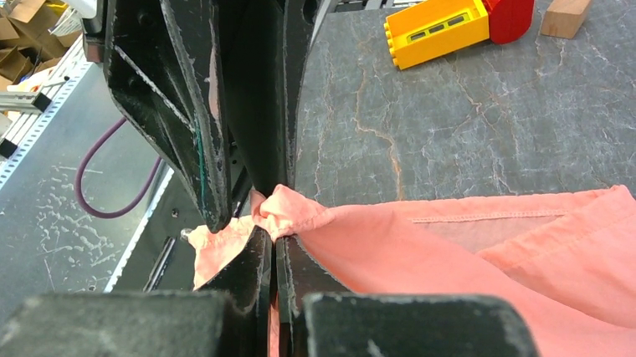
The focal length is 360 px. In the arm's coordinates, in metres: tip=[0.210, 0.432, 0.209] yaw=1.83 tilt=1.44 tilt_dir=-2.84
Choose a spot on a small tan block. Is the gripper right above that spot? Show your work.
Small tan block: at (566, 14)
Where the gripper would land: (275, 227)
Offset right in the image ~ 0.246 m
Offset up in the image ~ 0.267 m
Image right, in the arm's axes = (cos(yaw), sin(yaw)) = (cos(1.83), sin(1.83)) = (-0.256, 0.967)
Image up, in the arm's axes = (-sin(yaw), cos(yaw)) = (-0.967, -0.256)
Move = offset right * image right + offset up * image up = 0.246 * (-0.256, 0.967) + 0.267 * (-0.967, -0.256) = (-0.321, 0.170) m
Target = tip + move = (0.210, 0.432) + (-0.321, 0.170) = (-0.111, 0.602) m
Length of the move = sqrt((-0.321)**2 + 0.170**2) = 0.363 m
Lined up (within 0.02 m)? 0.363 >= 0.02, so no
